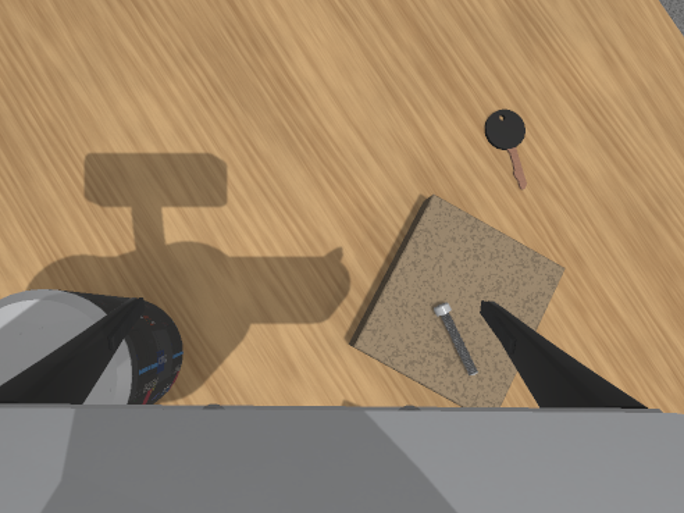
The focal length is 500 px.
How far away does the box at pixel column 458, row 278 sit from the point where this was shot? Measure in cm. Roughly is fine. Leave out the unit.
31

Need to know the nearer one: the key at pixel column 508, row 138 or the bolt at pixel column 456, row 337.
bolt

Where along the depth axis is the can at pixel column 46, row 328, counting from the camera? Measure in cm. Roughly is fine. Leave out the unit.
18

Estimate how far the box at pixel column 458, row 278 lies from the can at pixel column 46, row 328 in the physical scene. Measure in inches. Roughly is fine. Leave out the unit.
9

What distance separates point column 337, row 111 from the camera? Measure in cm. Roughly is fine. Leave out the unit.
33

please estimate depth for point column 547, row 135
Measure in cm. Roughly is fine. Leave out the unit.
35

